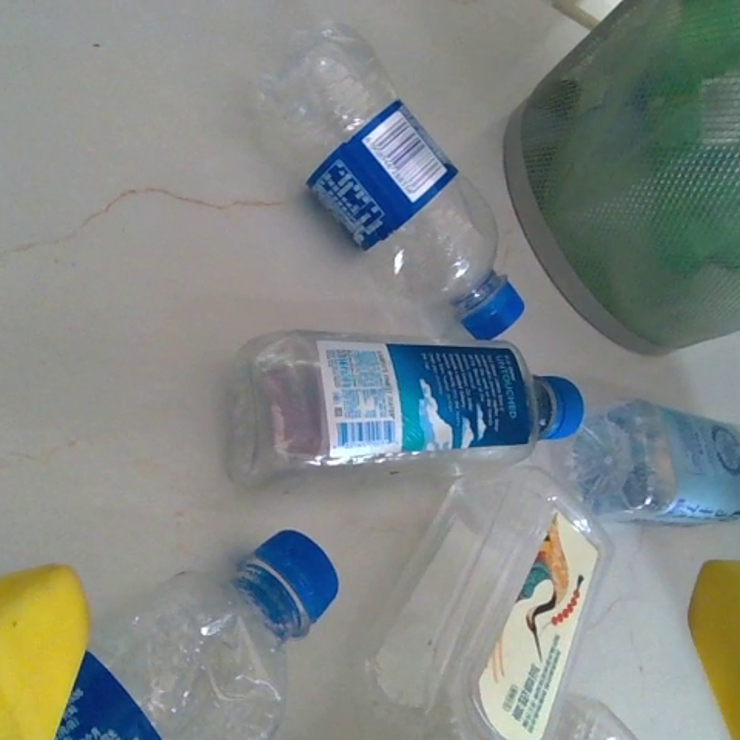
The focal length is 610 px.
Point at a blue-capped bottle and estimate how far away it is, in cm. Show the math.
Position in the image: (333, 114)
Opposite edges: (342, 224), (441, 151)
Size in the image = sqrt((441 - 342)^2 + (224 - 151)^2) = 123 px
Real size ≈ 5.4 cm
Distance from the camera = focal length * real size / size in the image = 610 * 5.4 / 123 = 26.8 cm
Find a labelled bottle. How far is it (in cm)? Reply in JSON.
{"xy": [319, 400], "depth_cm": 20.1}
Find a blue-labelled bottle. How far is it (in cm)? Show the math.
Position in the image: (645, 461)
Opposite edges: (660, 521), (670, 409)
Size in the image = sqrt((670 - 660)^2 + (521 - 409)^2) = 112 px
Real size ≈ 5.7 cm
Distance from the camera = focal length * real size / size in the image = 610 * 5.7 / 112 = 31.0 cm
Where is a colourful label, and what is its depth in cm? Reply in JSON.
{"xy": [521, 677], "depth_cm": 19.4}
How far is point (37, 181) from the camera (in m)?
0.221
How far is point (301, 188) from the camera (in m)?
0.291
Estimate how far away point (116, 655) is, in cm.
15.2
